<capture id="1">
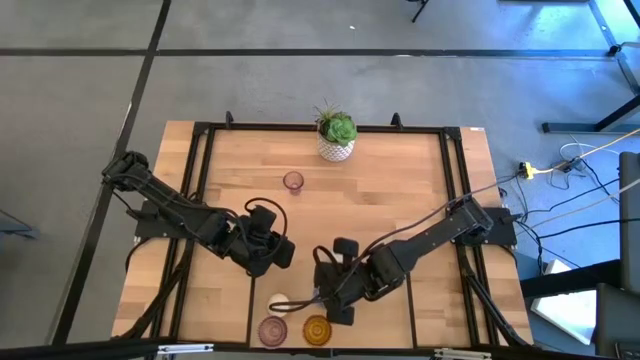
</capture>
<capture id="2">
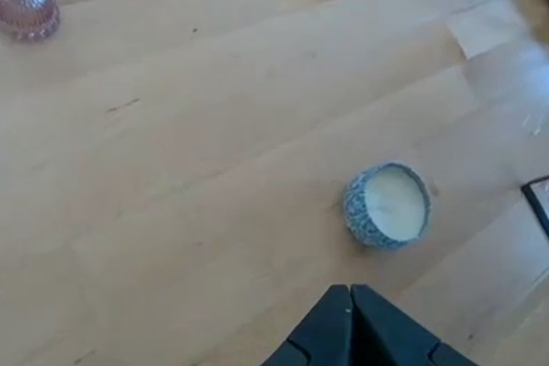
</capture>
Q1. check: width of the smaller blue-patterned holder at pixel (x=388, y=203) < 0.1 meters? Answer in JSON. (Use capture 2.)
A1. {"answer": true}

